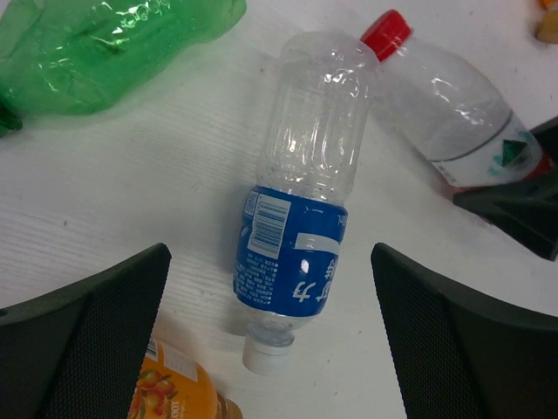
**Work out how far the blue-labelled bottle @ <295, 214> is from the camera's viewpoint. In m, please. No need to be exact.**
Around 0.19 m

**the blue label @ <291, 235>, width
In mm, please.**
Around 59 mm

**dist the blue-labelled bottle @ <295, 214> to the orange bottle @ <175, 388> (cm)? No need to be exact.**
Around 11 cm

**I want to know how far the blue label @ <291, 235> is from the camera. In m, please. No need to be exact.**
Around 0.19 m

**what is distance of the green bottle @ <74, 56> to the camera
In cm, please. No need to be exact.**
Around 16 cm

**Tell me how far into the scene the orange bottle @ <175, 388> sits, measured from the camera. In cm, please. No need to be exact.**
Around 18 cm

